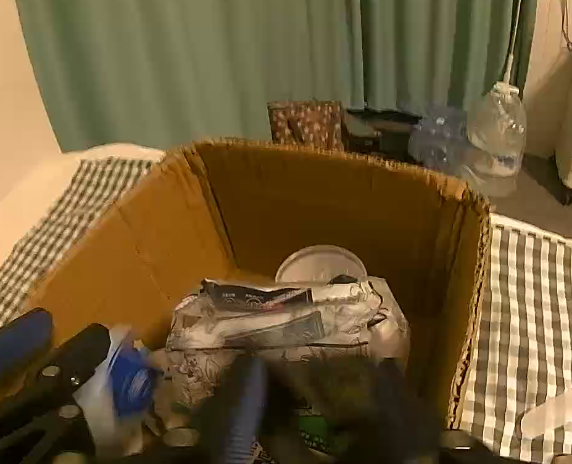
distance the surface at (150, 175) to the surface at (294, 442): 7.4 in.
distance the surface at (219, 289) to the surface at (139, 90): 31.7 in.
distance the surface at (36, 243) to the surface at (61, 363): 16.5 in.
